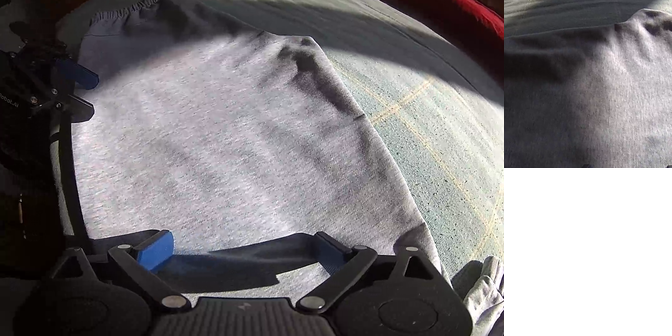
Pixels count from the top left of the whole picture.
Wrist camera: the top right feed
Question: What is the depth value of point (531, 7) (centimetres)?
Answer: Depth: 36.5 centimetres.

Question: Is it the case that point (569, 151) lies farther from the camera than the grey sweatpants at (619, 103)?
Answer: No.

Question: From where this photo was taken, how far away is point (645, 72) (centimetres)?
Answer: It's roughly 24.1 centimetres from the lens.

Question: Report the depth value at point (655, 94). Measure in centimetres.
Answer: I'd estimate 22.0 centimetres.

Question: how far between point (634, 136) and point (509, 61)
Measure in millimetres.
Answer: Looks like 172 millimetres.

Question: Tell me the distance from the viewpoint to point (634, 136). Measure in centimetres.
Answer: I'd say 18.8 centimetres.

